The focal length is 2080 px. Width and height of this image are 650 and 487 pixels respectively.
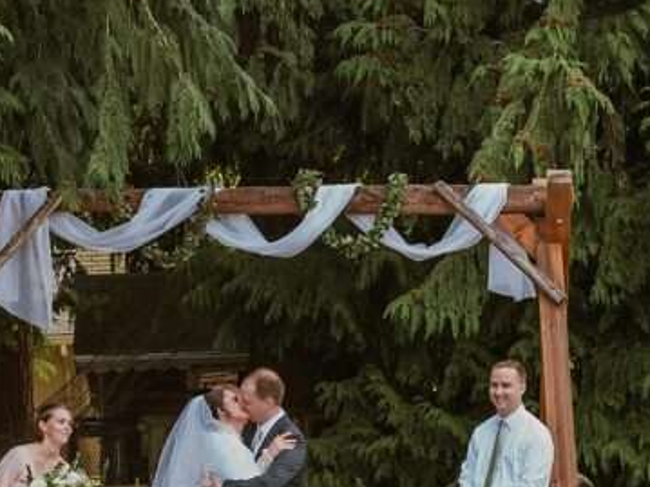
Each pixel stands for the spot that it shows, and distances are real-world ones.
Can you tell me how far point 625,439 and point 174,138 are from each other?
476 cm

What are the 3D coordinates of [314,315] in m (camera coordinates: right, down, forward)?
(-0.08, 0.55, 15.76)

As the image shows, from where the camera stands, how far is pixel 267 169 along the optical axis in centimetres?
1647

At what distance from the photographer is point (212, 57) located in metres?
12.4

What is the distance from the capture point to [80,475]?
420 inches

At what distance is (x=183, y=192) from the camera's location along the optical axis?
40.0ft

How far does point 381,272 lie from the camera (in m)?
15.6

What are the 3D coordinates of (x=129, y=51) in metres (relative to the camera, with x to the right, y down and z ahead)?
(-1.13, -1.11, 12.08)

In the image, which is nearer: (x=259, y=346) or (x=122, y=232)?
(x=122, y=232)

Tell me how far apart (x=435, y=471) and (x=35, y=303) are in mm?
4324

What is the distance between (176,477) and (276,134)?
18.3ft

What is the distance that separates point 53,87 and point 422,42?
3851 millimetres

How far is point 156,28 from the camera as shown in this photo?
39.6 feet

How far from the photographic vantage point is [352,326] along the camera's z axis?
51.3ft

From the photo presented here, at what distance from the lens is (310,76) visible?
51.6 ft

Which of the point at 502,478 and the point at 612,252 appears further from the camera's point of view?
the point at 612,252

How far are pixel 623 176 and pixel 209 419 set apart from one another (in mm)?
5350

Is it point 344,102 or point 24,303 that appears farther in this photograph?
point 344,102

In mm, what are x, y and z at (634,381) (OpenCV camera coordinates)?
(2268, 1009, 15243)

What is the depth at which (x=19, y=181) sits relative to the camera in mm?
12082

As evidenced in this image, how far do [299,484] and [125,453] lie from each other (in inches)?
393
